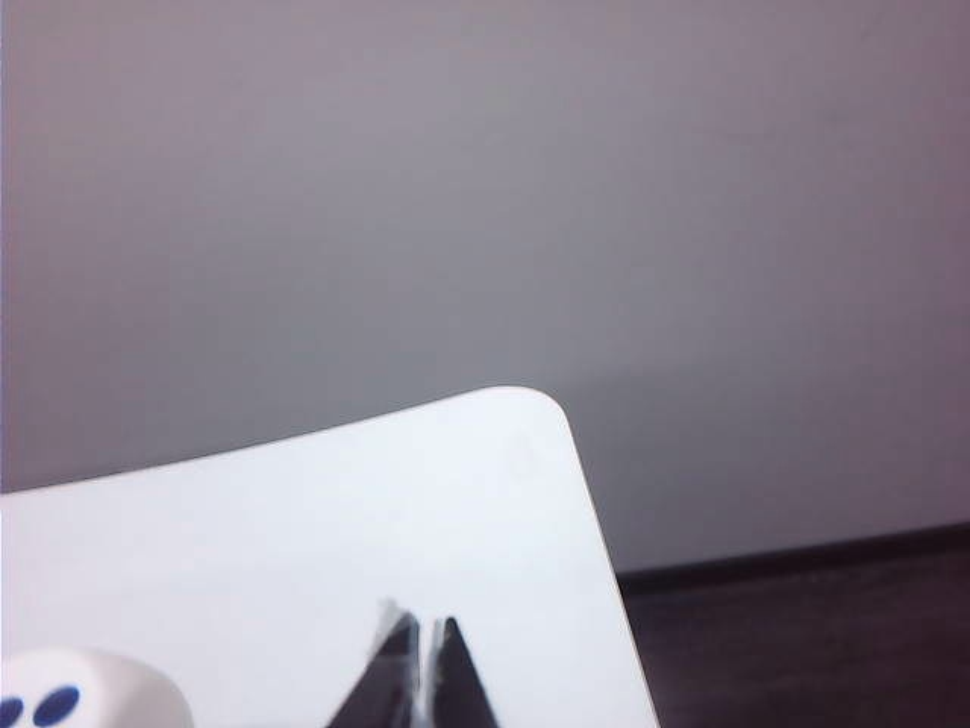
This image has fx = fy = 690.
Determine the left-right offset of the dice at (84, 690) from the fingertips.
left 0.141 metres
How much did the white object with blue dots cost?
Can't tell from the photo.
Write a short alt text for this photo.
A gripper over the corner of a white tabletop, with part of a white die with blue dots at the lower left.
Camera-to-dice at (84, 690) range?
around 0.249 metres
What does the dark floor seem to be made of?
It looks like dark wood or a wood-effect material.
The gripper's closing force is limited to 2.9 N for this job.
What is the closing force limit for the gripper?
The closing force limit is 2.9 N.
